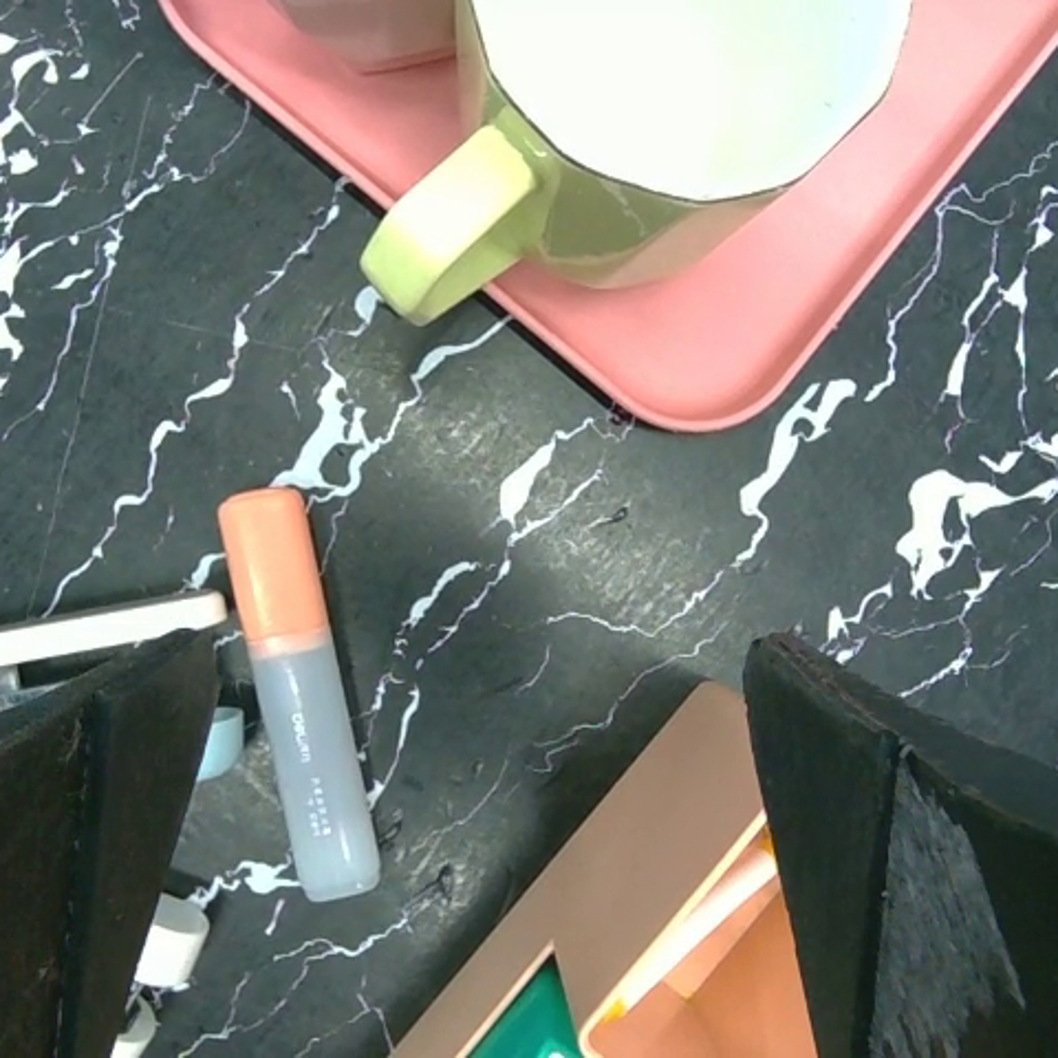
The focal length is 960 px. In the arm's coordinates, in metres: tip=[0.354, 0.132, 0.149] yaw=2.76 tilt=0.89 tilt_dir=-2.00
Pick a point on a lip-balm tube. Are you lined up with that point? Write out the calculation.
Lip-balm tube: at (258, 516)
Going straight down, the gripper lands at: (460, 603)
Gap right in the picture ≈ -0.055 m
Gap up in the picture ≈ 0.024 m
Picture right, in the arm's axes = (cos(yaw), sin(yaw)) = (cos(2.76), sin(2.76)) = (-0.928, 0.372)
Picture up, in the arm's axes = (-sin(yaw), cos(yaw)) = (-0.372, -0.928)
Move = gap right × picture right + gap up × picture up = -0.055 × (-0.928, 0.372) + 0.024 × (-0.372, -0.928) = (0.042, -0.043) m
Target = tip + move = (0.354, 0.132) + (0.042, -0.043) = (0.396, 0.089) m
Distance to move = √(0.042² + (-0.043)²) = 0.060 m
Lined up (within 0.02 m)? 0.060 ≥ 0.02, so no
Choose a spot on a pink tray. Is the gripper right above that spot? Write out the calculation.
Pink tray: at (695, 342)
Going straight down, the gripper lands at: (460, 603)
Gap right in the picture ≈ 0.070 m
Gap up in the picture ≈ 0.076 m
Picture right, in the arm's axes = (cos(yaw), sin(yaw)) = (cos(2.76), sin(2.76)) = (-0.928, 0.372)
Picture up, in the arm's axes = (-sin(yaw), cos(yaw)) = (-0.372, -0.928)
Move = gap right × picture right + gap up × picture up = 0.070 × (-0.928, 0.372) + 0.076 × (-0.372, -0.928) = (-0.093, -0.044) m
Target = tip + move = (0.354, 0.132) + (-0.093, -0.044) = (0.261, 0.088) m
Distance to move = √((-0.093)² + (-0.044)²) = 0.103 m
Lined up (within 0.02 m)? 0.103 ≥ 0.02, so no
